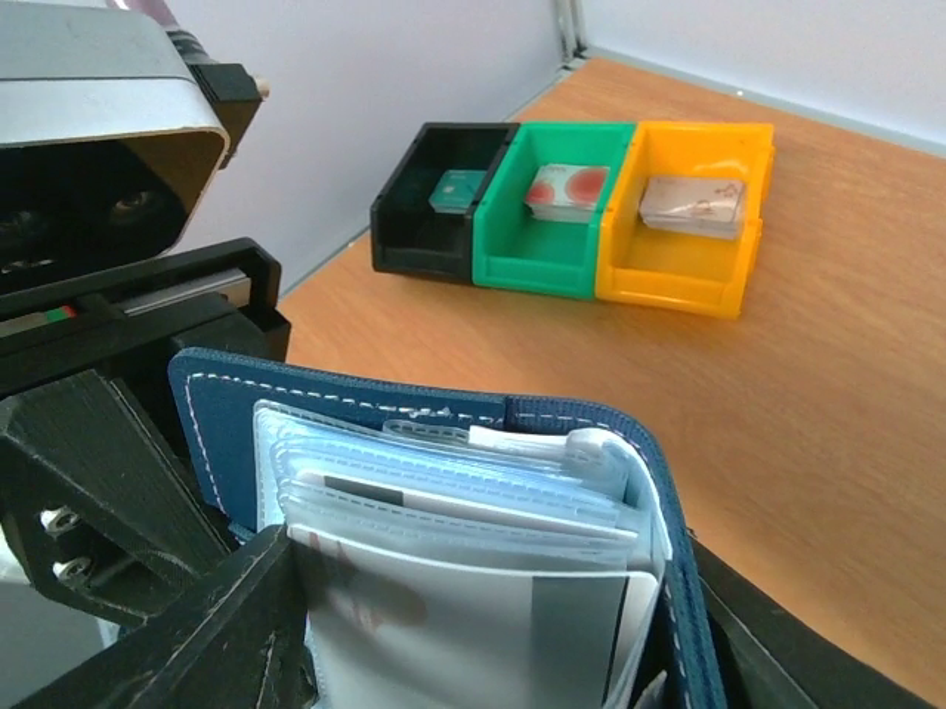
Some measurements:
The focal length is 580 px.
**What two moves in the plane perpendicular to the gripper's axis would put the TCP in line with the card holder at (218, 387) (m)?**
left by 0.041 meters; up by 0.026 meters

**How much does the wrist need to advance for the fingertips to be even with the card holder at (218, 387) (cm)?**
approximately 1.0 centimeters

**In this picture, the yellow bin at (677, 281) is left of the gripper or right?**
right

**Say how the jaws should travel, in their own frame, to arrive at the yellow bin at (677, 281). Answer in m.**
right by 0.168 meters; down by 0.085 meters; forward by 0.385 meters

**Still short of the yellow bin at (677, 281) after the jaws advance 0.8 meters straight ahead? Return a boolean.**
false

